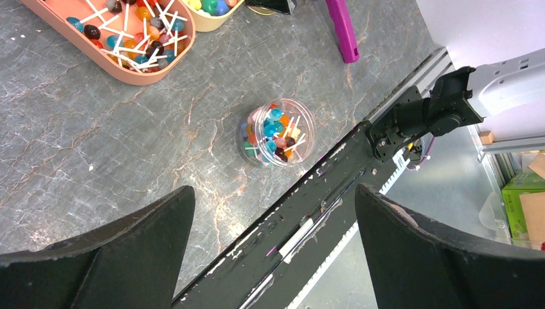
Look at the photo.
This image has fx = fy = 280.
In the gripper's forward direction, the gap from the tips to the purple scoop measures 36.9 centimeters.
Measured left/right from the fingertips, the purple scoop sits 10.4 centimeters right.
